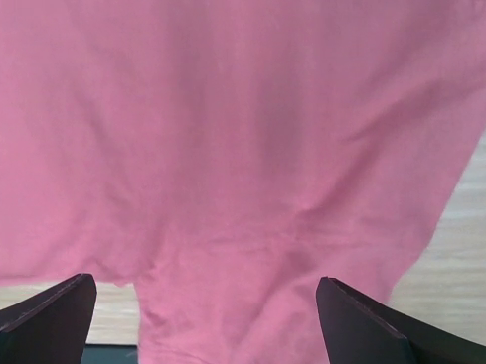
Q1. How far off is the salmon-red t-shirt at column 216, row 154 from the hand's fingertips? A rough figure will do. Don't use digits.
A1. Twelve centimetres.

